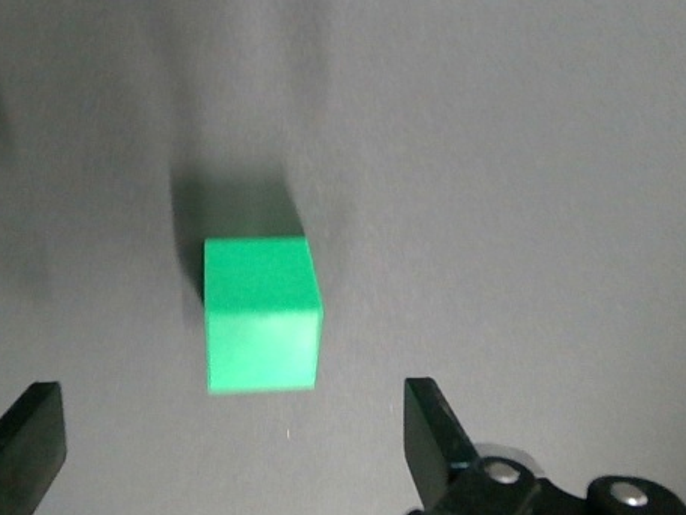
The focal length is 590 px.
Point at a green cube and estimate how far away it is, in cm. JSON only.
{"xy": [262, 297], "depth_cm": 17.5}
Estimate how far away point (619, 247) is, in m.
0.211
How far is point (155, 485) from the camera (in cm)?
26.7
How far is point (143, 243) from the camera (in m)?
0.190
